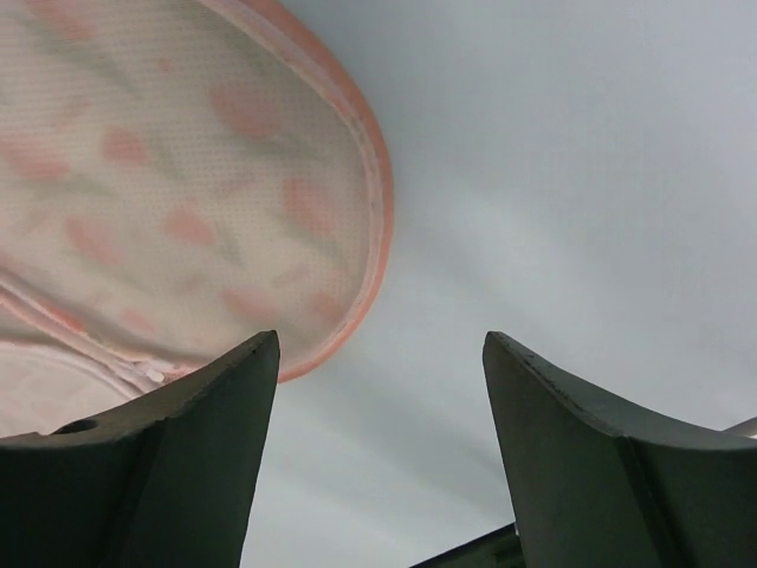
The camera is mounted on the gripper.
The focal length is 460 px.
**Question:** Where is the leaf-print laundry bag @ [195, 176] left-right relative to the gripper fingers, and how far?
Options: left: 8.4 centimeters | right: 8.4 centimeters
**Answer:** left: 8.4 centimeters

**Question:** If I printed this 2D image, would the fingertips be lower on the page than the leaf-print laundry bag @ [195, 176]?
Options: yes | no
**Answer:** yes

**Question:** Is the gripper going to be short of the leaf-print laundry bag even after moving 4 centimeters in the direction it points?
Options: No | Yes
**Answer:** Yes

